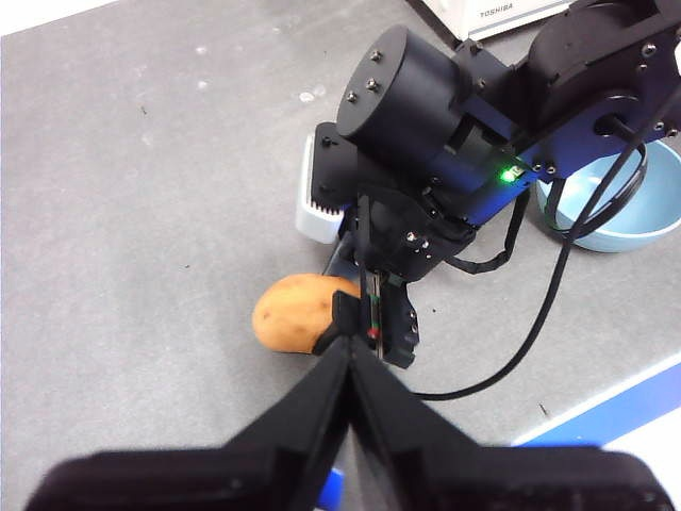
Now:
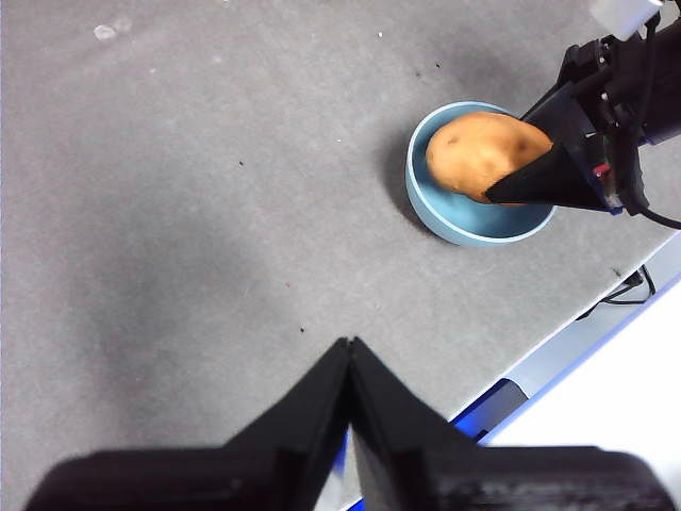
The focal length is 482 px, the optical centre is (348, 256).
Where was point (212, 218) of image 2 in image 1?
hidden
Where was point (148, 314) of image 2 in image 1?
hidden
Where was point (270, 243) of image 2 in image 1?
hidden
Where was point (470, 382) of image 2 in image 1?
[599, 377]
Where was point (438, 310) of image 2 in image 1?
[568, 309]
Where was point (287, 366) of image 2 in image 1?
[419, 338]
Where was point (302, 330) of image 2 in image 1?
[435, 311]
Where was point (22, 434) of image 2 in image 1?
[216, 359]
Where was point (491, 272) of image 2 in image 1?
[626, 281]
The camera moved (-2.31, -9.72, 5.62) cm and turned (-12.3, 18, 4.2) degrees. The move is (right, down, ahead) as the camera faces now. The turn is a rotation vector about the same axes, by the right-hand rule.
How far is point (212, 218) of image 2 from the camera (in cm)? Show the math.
Same point in image 1: hidden, so can't triangulate
Estimated depth ≈ 37.2 cm
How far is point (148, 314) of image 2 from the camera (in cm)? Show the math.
Same point in image 1: hidden, so can't triangulate
Estimated depth ≈ 34.0 cm
